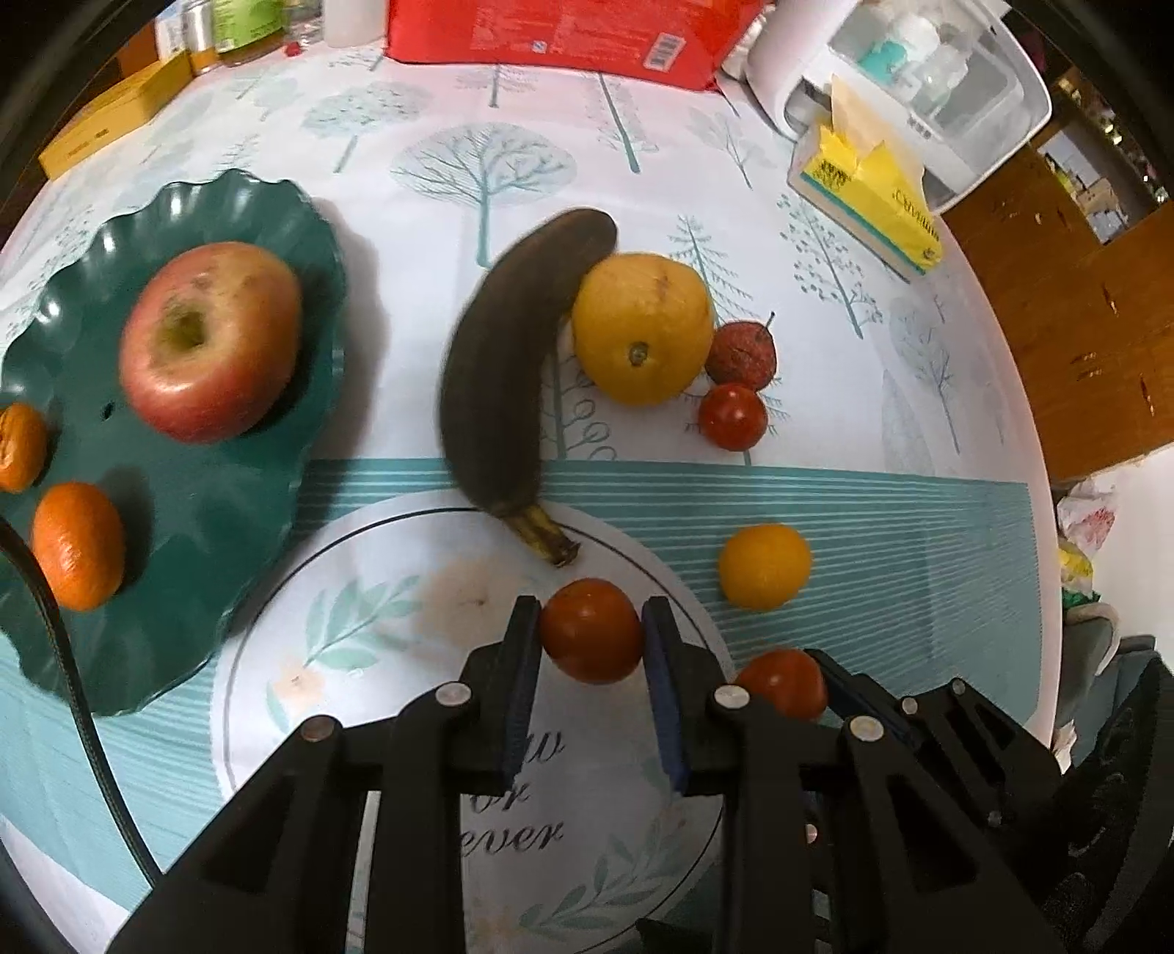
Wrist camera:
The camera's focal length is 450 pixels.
Q: Viewed from the camera, which direction does the small yellow-orange fruit at pixel (762, 566) move if it trades places with the dark banana: left or right?
A: Left.
Q: To move the view from the dark banana over to the small yellow-orange fruit at pixel (762, 566), should the camera pan right or left?
A: Right.
Q: If a waterline drawn on the image rose steadily from its bottom edge, which of the small yellow-orange fruit at pixel (762, 566) or the lychee would it reach first?
A: The small yellow-orange fruit.
Q: Scanning the photo from its left edge to its right, does the centre come after or before the green wavy plate at pixel (220, 468)?
A: After.
Q: In a per-half count of items, which half's total, left or right, does the green wavy plate at pixel (220, 468) not add to?
A: Right.
